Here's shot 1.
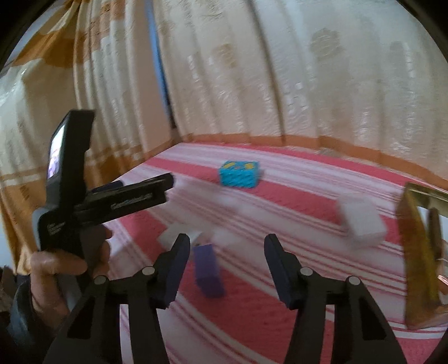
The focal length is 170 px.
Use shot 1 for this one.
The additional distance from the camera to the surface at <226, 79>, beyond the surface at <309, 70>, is 10.1 cm.
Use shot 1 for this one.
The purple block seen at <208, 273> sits 12.7 cm from the camera.
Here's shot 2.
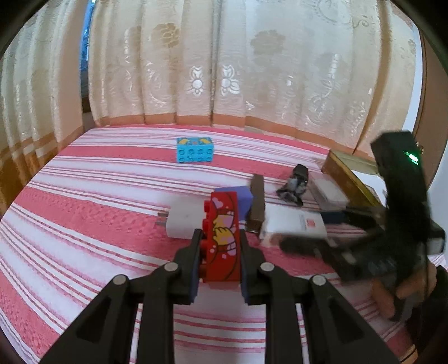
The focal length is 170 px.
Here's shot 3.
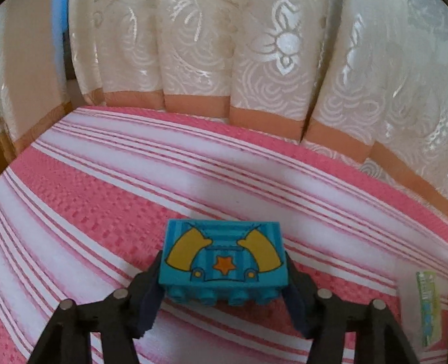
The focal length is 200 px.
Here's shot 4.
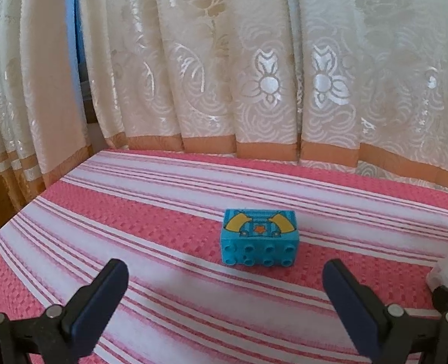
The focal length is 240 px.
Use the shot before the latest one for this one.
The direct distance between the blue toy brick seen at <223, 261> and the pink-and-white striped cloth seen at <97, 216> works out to 11.3 cm.
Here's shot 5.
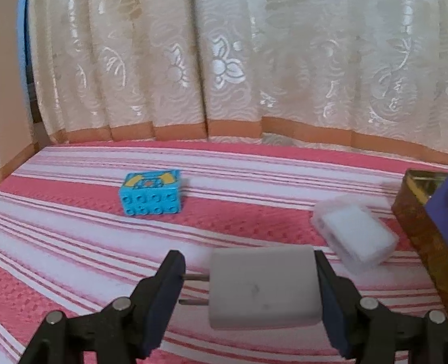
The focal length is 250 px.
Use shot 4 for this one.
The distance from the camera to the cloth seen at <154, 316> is 15.1 cm.
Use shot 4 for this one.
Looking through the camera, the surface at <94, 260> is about 19.8 cm away.
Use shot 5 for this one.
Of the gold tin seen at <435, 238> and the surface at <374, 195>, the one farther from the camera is the surface at <374, 195>.
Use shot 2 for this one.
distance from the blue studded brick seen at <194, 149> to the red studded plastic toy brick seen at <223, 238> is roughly 20.9 cm
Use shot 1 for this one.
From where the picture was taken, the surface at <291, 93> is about 30.8 cm away.
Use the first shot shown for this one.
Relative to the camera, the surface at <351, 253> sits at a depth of 14.9 cm.
